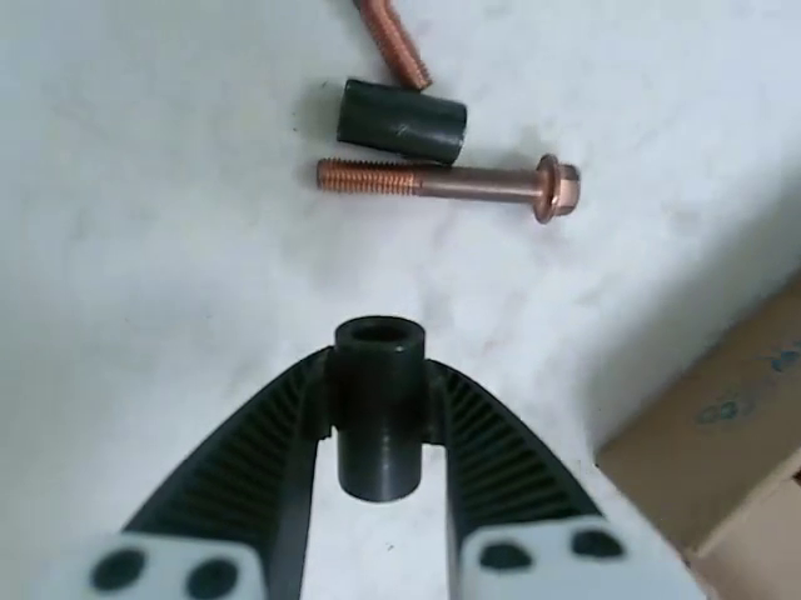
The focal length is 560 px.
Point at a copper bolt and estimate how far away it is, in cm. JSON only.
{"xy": [444, 183], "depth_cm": 15.7}
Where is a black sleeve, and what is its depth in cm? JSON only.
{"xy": [379, 426], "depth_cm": 11.9}
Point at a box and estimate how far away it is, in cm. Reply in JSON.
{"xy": [725, 464], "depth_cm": 14.9}
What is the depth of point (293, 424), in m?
0.104
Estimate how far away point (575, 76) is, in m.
0.172
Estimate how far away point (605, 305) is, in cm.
18.0
